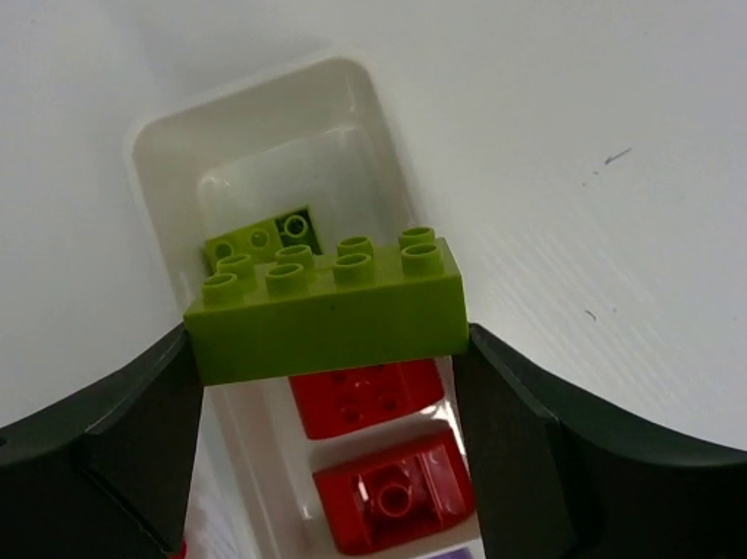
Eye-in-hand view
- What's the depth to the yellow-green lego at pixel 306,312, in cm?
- 13 centimeters
